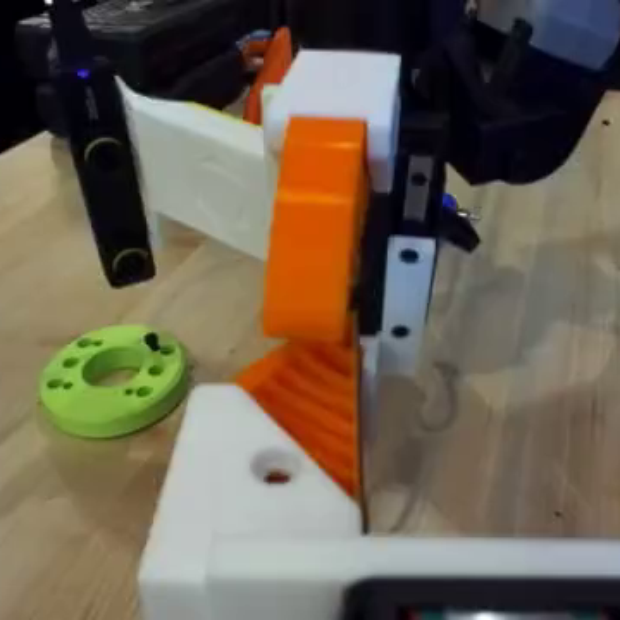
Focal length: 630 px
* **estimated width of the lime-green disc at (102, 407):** 9 centimeters
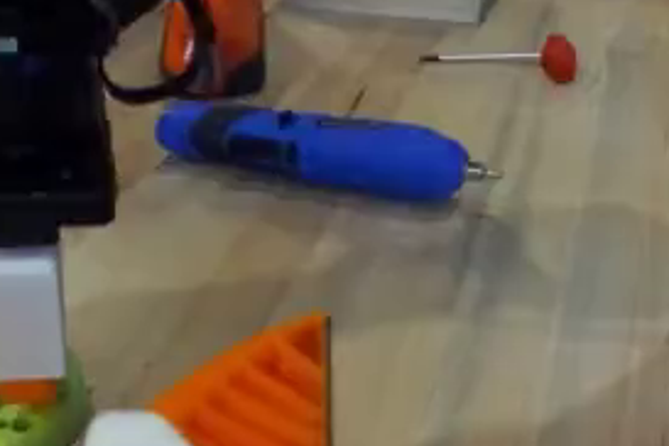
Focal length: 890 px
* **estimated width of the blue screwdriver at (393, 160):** 4 centimeters
